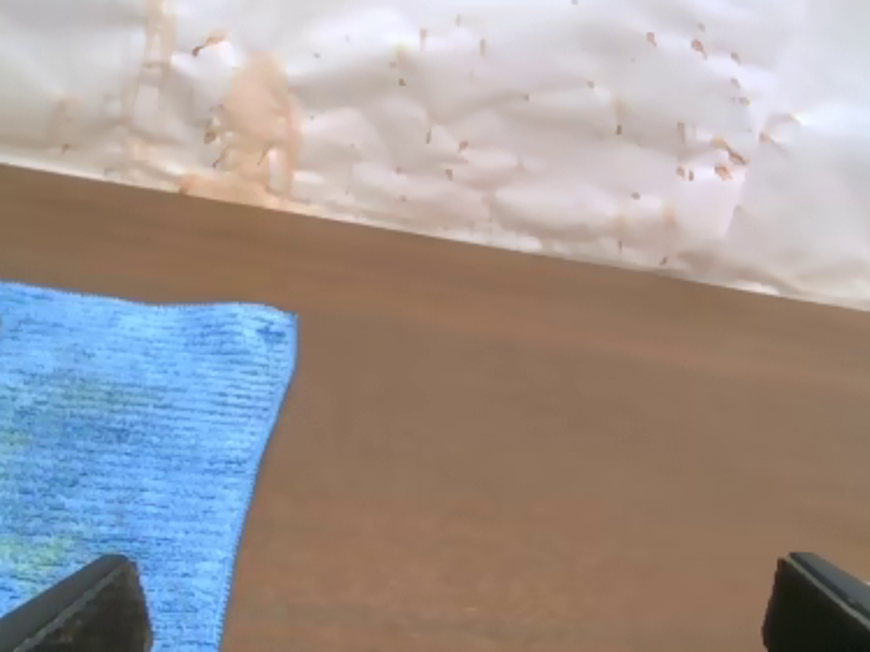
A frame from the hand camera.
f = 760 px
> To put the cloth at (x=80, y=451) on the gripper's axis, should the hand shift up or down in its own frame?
down
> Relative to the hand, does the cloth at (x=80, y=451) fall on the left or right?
left
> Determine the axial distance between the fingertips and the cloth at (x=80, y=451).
19.2 cm
